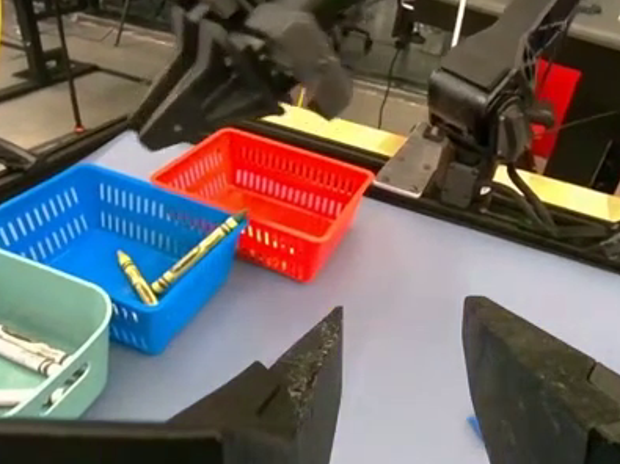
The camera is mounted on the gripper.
is the camera less than 8 inches away from pixel <146, 306>
Reply YES or NO.

NO

Estimate depth: pixel <537, 361>.

2.8 inches

How long would a straight line from pixel <36, 118> to pixel <515, 361> be?

107.4 inches

Could you tell me how far apart pixel <537, 361> and pixel <250, 83> really are?

9.2 inches

Quick one: pixel <601, 342> nearer the lens than pixel <36, 118>? Reply YES or NO.

YES

Can you see whether pixel <250, 83> or pixel <515, 361> is farther from the camera?

Pixel <250, 83>

